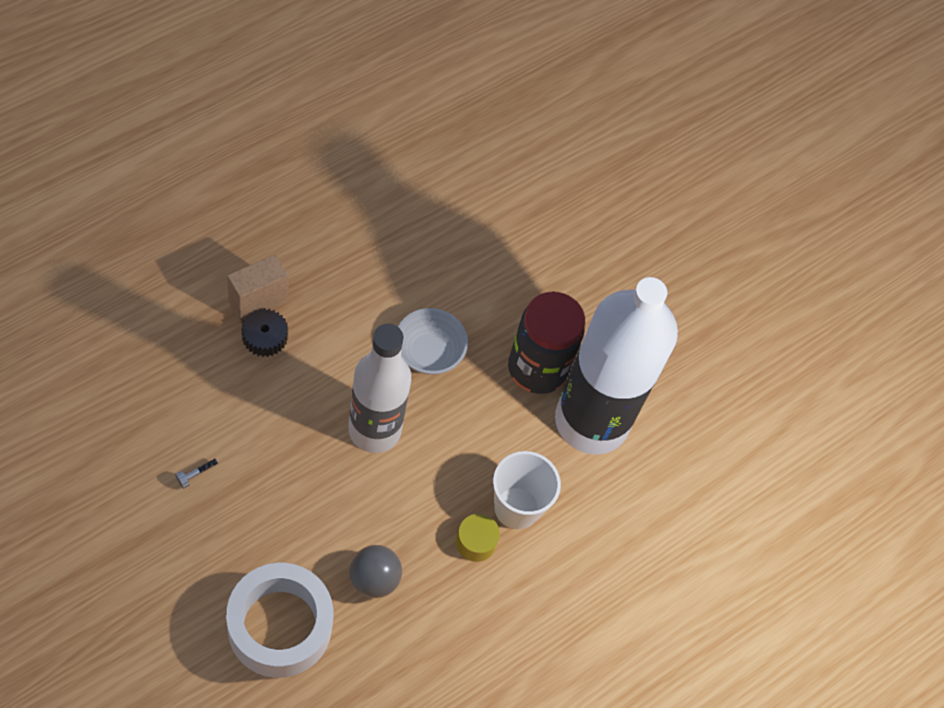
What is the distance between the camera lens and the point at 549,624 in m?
1.661

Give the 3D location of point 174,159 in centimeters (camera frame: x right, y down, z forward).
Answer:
(-35.9, -23.6, 186.2)

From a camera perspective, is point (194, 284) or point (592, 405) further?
point (194, 284)

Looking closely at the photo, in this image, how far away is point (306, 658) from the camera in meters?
1.567

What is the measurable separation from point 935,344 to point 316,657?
840mm

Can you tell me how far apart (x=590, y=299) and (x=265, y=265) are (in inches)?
15.40

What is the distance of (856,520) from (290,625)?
0.650m

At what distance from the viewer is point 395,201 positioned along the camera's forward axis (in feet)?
6.141

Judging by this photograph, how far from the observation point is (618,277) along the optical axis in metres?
1.861

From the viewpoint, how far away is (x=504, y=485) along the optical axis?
1.704 m

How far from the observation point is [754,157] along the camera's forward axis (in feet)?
6.437

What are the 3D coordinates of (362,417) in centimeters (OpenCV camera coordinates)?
(-11.7, 6.8, 164.9)

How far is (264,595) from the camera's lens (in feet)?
5.368

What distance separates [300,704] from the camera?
5.225 feet

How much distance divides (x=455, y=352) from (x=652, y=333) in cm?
32.1

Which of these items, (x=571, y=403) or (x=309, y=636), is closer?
(x=309, y=636)
